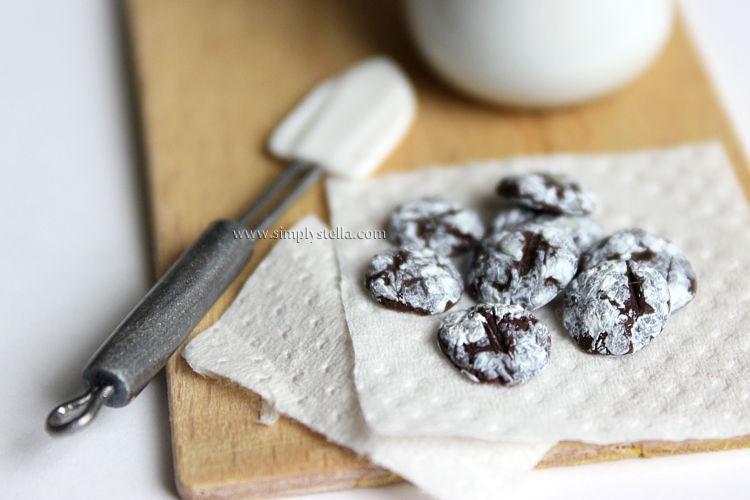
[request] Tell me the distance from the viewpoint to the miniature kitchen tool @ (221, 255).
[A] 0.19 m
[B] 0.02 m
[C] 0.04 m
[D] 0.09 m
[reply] [D]
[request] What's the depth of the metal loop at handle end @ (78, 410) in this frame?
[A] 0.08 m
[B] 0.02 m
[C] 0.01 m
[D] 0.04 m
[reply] [A]
